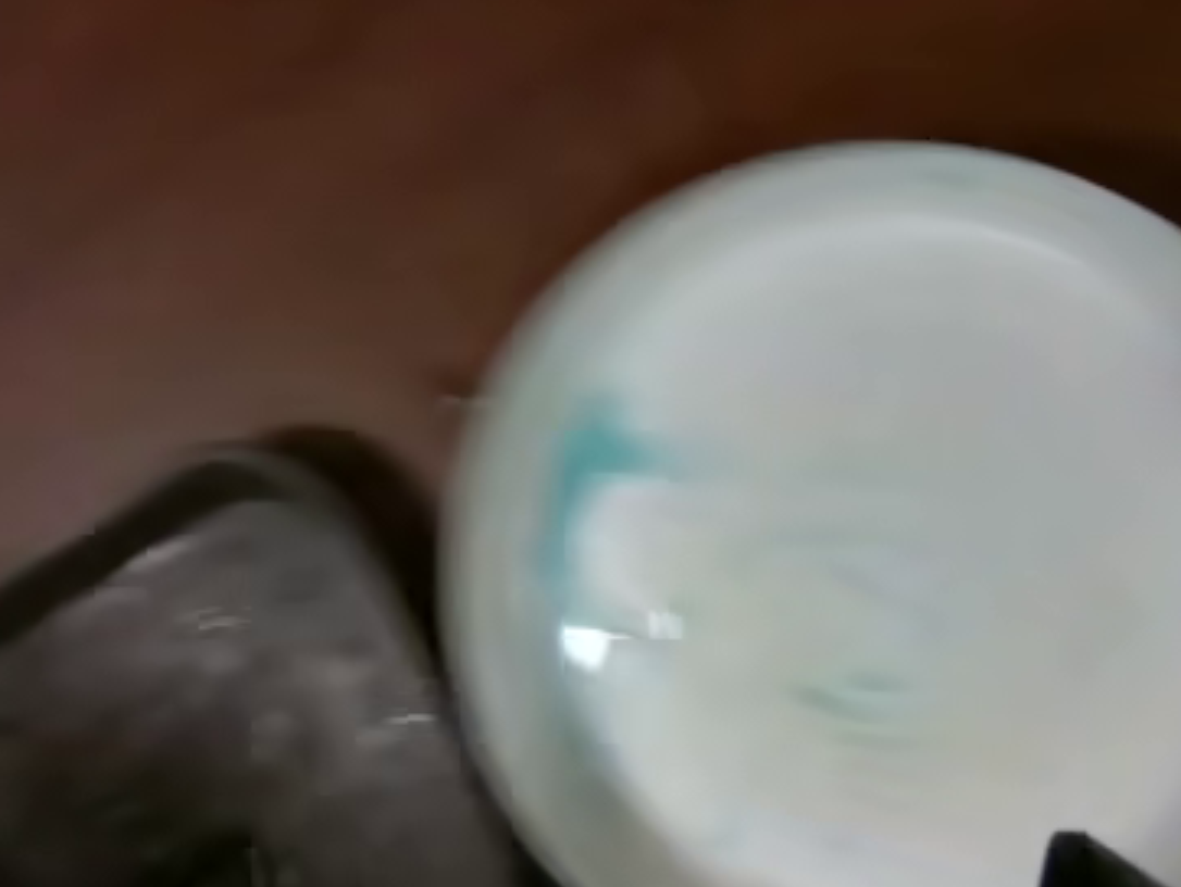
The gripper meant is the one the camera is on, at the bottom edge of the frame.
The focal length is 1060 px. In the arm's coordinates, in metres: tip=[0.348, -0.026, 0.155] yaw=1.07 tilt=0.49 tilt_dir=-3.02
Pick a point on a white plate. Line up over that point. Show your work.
White plate: pixel (924, 588)
Spot straight below the gripper: (864, 622)
Offset right in the picture ≈ 0.014 m
Offset up in the picture ≈ 0.009 m
Picture right, in the arm's axes = (cos(yaw), sin(yaw)) = (cos(1.07), sin(1.07)) = (0.480, 0.877)
Picture up, in the arm's axes = (-sin(yaw), cos(yaw)) = (-0.877, 0.480)
Move = offset right * picture right + offset up * picture up = 0.014 * (0.480, 0.877) + 0.009 * (-0.877, 0.480) = (-0.001, 0.017) m
Target = tip + move = (0.348, -0.026) + (-0.001, 0.017) = (0.347, -0.009) m
Distance to move = sqrt((-0.001)^2 + 0.017^2) = 0.017 m
Lined up before moving (within 0.02 m)? 0.017 < 0.02, so yes
